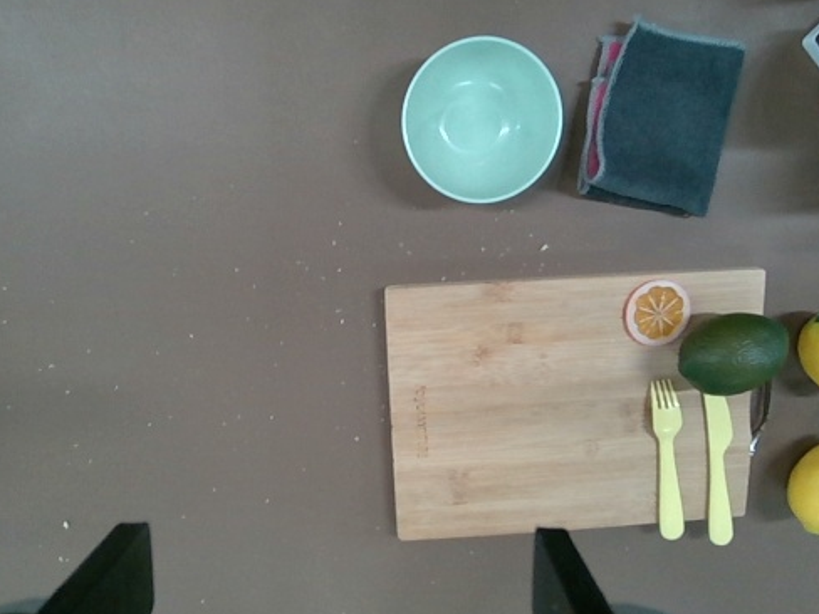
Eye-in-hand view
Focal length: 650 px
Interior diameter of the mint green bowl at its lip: 0.110 m
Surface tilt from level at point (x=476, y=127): 5 deg
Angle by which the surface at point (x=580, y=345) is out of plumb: 90 deg
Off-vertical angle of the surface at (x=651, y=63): 85 deg
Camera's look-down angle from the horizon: 77 deg
